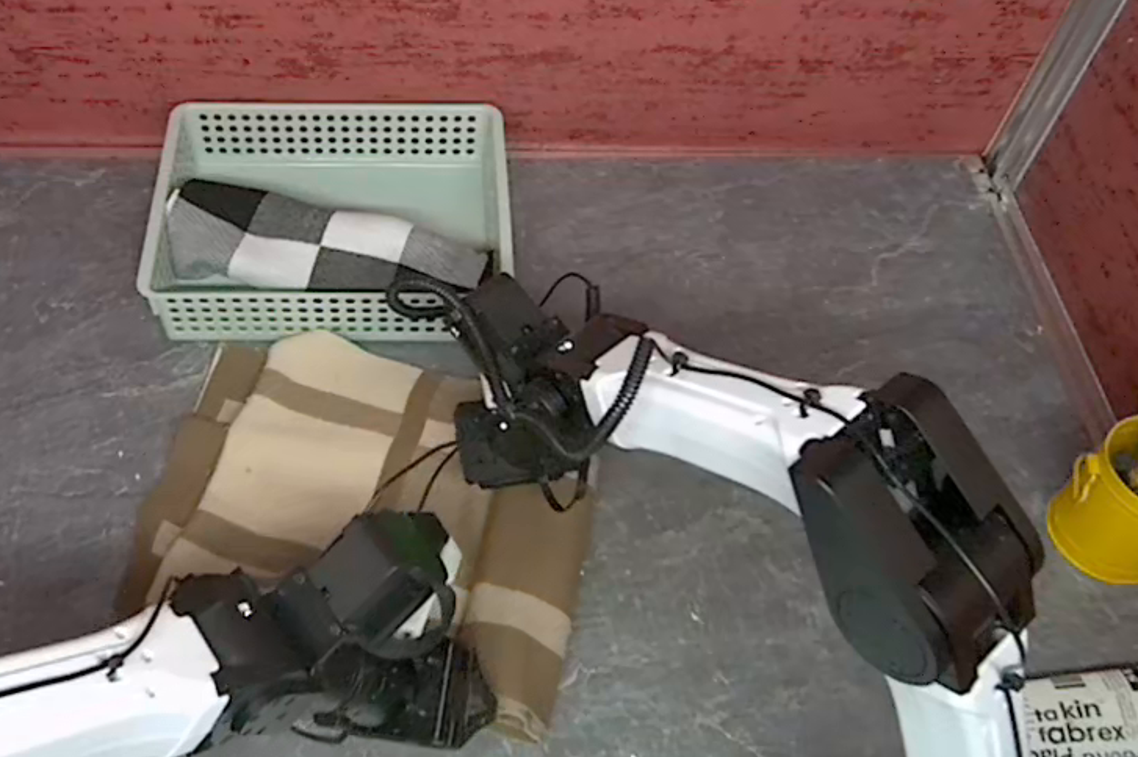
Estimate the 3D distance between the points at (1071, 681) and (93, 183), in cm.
99.4
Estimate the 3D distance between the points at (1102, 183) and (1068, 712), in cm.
53.5
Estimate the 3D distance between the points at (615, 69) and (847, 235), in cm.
29.6
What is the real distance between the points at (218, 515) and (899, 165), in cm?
81.3
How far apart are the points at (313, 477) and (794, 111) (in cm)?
65.6
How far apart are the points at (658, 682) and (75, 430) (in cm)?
54.0
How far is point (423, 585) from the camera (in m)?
0.66
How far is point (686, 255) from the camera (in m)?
1.16
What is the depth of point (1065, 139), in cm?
117.9
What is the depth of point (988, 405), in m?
1.05
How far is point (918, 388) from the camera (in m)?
0.57
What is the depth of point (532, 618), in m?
0.88
